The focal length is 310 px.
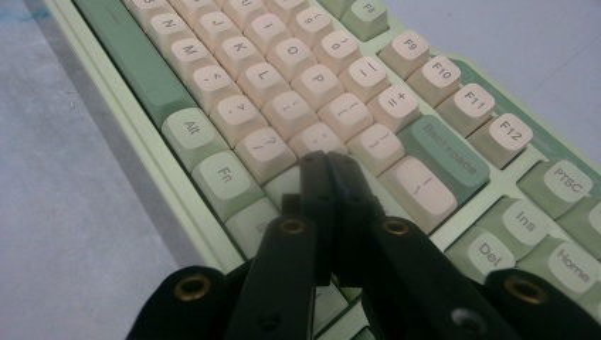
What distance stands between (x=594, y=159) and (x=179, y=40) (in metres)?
0.235

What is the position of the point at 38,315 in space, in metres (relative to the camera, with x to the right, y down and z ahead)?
(-0.089, 0.050, 0.105)

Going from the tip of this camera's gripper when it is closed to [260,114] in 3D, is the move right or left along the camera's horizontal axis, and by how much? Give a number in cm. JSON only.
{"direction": "left", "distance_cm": 2.5}

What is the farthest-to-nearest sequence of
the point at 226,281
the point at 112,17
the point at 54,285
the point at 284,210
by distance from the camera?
1. the point at 112,17
2. the point at 54,285
3. the point at 284,210
4. the point at 226,281

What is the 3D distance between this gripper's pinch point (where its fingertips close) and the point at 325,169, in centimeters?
2.3

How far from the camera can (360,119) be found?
0.125 meters

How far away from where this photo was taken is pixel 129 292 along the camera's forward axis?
112 millimetres

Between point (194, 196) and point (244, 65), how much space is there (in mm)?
60

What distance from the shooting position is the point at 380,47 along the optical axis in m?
0.150

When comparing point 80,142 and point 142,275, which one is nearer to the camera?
point 142,275

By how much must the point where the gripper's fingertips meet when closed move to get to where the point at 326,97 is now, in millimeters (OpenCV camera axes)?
(2, -37, 17)

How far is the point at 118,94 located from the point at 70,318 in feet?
0.280

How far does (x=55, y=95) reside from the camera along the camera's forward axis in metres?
0.145

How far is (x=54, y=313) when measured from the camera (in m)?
0.105

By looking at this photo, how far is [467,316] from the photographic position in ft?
0.160

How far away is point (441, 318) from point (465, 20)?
0.793 ft

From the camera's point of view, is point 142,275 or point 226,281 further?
point 142,275

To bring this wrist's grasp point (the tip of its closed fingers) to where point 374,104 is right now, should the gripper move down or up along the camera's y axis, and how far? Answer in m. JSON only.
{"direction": "up", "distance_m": 0.034}

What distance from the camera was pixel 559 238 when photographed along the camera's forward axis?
11.0 centimetres

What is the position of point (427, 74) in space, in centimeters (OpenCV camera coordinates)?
(5.6, -4.2, 13.5)

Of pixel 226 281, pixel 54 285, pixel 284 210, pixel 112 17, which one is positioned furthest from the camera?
pixel 112 17

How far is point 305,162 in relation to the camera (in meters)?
0.098

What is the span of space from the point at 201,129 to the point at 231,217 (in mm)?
36

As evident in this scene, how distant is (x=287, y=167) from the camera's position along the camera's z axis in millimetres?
114

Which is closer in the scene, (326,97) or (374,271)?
(374,271)

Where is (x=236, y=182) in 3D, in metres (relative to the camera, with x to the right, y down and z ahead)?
(-0.022, 0.004, 0.107)

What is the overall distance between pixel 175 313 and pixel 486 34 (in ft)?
0.851
